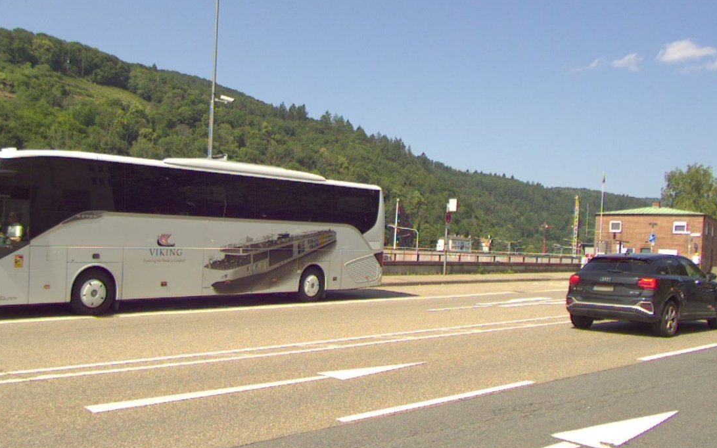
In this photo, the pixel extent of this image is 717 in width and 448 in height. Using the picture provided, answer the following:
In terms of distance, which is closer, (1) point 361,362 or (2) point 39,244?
(1) point 361,362

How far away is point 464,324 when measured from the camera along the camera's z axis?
42.2 ft

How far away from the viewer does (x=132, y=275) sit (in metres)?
14.3

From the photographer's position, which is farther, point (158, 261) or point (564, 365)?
point (158, 261)

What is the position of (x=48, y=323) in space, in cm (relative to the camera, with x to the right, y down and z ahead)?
(-557, 172, 1090)

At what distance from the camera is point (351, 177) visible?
20241 millimetres

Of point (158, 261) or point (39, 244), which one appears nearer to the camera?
point (39, 244)

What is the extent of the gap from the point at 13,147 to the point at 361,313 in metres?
8.15

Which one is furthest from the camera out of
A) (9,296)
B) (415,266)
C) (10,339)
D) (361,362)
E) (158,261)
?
(415,266)

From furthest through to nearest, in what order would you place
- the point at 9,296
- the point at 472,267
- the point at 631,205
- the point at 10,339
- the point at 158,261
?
the point at 631,205, the point at 472,267, the point at 158,261, the point at 9,296, the point at 10,339

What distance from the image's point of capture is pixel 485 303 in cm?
1838

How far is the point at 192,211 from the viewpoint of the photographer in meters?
15.5

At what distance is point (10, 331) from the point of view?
969cm

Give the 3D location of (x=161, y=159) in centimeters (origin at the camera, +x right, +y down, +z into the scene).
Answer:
(-466, -149, 1487)

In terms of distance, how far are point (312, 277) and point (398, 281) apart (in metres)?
7.90

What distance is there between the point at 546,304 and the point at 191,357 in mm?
12420

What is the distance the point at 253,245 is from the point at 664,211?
75.1 meters

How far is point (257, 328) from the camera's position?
1123 centimetres

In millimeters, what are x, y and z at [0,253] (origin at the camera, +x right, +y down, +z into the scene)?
(-7117, 558, 11987)

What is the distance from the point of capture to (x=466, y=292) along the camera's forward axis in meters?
22.6

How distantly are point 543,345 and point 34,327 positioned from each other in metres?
8.25

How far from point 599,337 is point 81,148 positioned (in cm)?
1066

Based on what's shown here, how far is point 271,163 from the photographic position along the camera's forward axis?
58.0 feet
